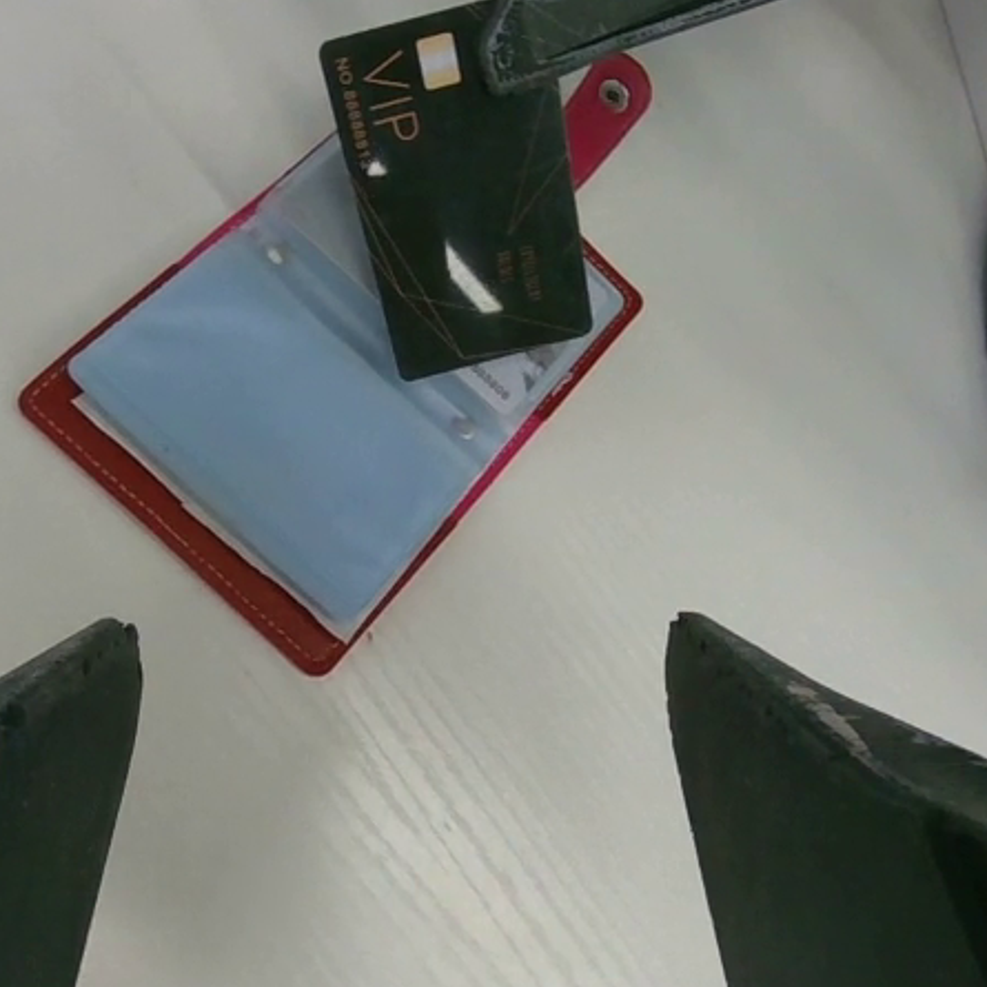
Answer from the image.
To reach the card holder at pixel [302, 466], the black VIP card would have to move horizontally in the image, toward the left.
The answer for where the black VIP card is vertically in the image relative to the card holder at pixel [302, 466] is up.
